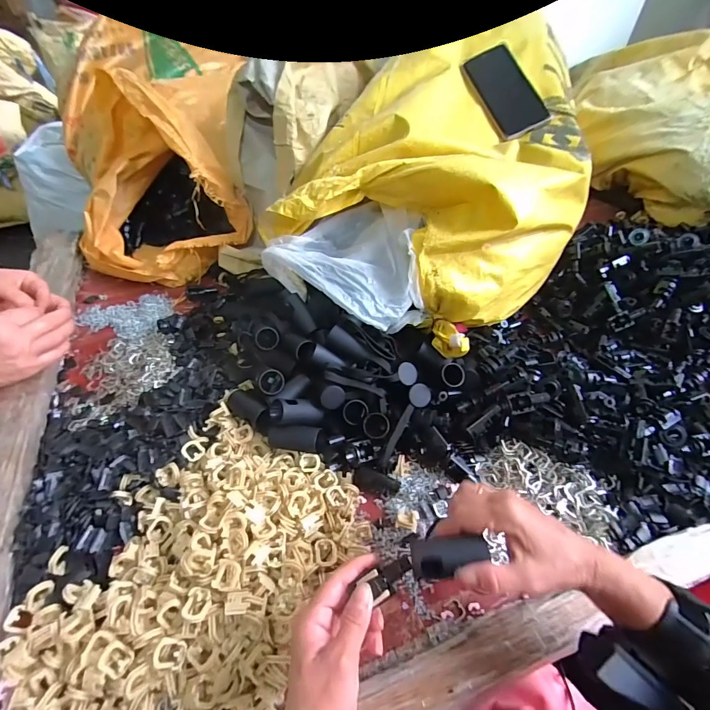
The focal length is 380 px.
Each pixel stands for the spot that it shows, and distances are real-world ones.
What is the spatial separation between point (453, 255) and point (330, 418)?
263mm

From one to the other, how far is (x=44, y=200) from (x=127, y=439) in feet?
2.74

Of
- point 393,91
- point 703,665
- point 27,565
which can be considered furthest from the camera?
point 393,91

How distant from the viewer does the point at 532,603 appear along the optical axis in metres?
0.37

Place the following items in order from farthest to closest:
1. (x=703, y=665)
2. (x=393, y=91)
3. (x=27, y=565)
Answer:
(x=393, y=91) > (x=27, y=565) > (x=703, y=665)

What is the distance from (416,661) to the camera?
1.121 feet

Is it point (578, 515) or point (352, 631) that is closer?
point (352, 631)

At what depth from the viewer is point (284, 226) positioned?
1.829 feet

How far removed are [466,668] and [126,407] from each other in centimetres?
49.2

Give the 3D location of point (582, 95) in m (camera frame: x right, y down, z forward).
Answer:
(0.559, -0.637, 0.926)

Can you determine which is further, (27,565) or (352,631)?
(27,565)

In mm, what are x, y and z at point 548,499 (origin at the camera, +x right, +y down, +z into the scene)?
(228, 171, 444)

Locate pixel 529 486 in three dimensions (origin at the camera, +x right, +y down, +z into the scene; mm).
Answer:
(209, 158, 451)

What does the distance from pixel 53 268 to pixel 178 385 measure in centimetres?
39.2

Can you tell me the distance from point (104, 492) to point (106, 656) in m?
0.16

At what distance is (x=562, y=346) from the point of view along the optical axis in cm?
60.1

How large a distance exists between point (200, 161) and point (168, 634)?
2.148 feet

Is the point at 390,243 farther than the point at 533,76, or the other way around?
the point at 533,76

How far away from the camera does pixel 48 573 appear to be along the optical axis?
38.3 cm

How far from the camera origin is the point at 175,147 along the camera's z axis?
2.022 ft

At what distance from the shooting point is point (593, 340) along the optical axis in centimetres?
60.8

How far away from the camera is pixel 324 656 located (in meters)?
0.26

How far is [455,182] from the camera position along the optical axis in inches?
17.78
